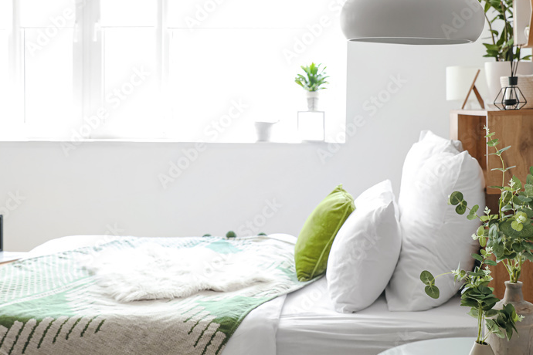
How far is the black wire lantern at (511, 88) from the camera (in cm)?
208.6
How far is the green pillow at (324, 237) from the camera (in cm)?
245.1
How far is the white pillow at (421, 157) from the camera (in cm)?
243.6
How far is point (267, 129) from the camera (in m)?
4.000
